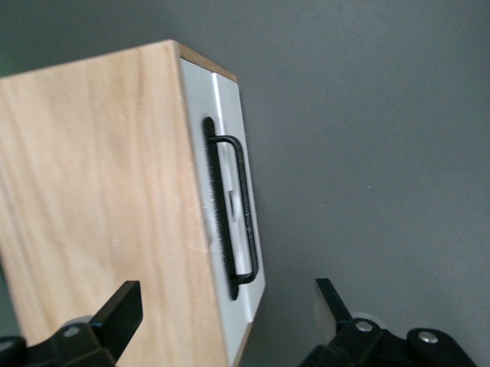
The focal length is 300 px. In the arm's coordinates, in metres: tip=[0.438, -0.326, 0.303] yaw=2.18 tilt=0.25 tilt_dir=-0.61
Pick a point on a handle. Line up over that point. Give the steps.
Handle: pixel (246, 208)
Spot straight below the gripper: (286, 192)
Gap right in the image ≈ -0.025 m
Gap up in the image ≈ 0.014 m (measured parallel to the ground, though from here the point appears below the landing spot)
Image right, in the arm's axes = (cos(yaw), sin(yaw)) = (cos(2.18), sin(2.18)) = (-0.572, 0.820)
Image up, in the arm's axes = (-sin(yaw), cos(yaw)) = (-0.820, -0.572)
Move = gap right × image right + gap up × image up = -0.025 × (-0.572, 0.820) + 0.014 × (-0.820, -0.572) = (0.003, -0.029) m
Target = tip + move = (0.438, -0.326) + (0.003, -0.029) = (0.441, -0.355) m
Distance to move = √(0.003² + (-0.029)²) = 0.029 m
Lined up before moving (within 0.02 m)? 0.029 ≥ 0.02, so no
